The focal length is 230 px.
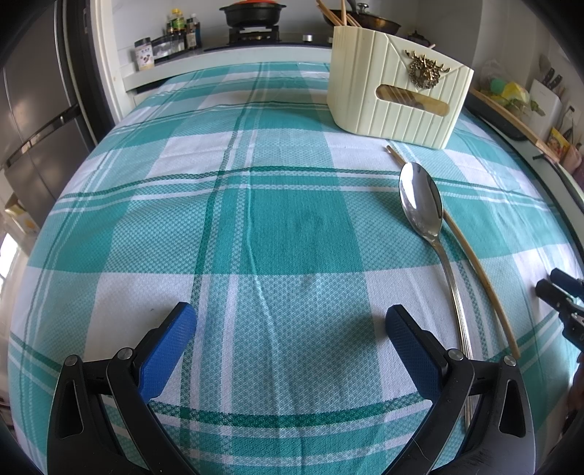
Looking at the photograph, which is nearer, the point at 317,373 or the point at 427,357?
the point at 427,357

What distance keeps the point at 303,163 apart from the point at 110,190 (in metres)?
0.196

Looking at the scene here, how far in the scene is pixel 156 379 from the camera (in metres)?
0.063

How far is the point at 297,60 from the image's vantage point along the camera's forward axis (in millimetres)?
481

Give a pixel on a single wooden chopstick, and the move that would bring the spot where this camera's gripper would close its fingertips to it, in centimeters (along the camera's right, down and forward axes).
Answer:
(471, 255), offset (13.8, -2.4, 0.1)

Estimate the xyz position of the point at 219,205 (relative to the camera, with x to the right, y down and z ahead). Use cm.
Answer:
(-5.1, -2.6, 15.7)

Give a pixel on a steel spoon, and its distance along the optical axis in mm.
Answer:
(423, 212), 147 mm

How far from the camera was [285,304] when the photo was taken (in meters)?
0.116

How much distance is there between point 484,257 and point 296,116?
0.841 feet

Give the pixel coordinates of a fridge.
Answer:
[33,109]

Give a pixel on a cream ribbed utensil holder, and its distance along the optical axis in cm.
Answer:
(394, 95), 18.4 cm

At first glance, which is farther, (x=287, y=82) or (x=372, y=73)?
(x=287, y=82)

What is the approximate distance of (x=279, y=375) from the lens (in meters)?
0.094

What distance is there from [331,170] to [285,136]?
0.233 ft

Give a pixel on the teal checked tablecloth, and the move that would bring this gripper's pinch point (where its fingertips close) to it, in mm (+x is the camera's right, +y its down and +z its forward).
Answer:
(255, 219), offset (-23, -50, 20)

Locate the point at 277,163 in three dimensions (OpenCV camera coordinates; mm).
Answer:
(-11, -68, 188)

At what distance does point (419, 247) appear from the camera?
0.140m

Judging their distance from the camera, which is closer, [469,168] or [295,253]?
[295,253]

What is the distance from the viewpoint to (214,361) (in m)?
0.096

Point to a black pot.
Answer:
(252, 11)

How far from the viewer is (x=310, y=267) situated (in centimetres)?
13.0

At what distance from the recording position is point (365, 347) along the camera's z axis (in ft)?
0.337

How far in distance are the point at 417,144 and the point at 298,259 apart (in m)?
0.225
